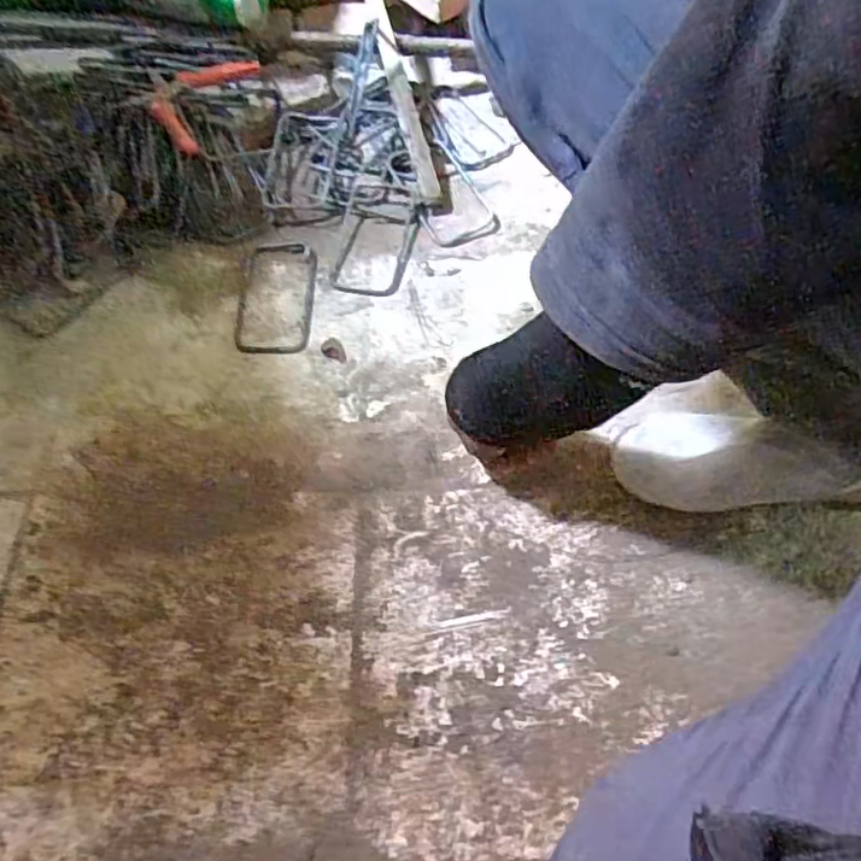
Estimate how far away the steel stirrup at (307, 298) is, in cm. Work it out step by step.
Opposite edges: (282, 243), (269, 354)
Actual size parallel to the image plane: about 12.0 cm
Apparent size = sqrt((282 - 269)^2 + (354 - 243)^2) = 112 px
Focal length: about 720 px
Distance from the camera = focal length * actual size / apparent size = 720 * 12.0 / 112 = 77.1 cm
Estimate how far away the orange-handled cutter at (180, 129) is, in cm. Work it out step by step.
Opposite edges: (254, 60), (186, 155)
Actual size parallel to the image plane: about 13.1 cm
Apparent size = sqrt((254 - 186)^2 + (155 - 60)^2) = 117 px
Distance from the camera = focal length * actual size / apparent size = 720 * 13.1 / 117 = 80.6 cm
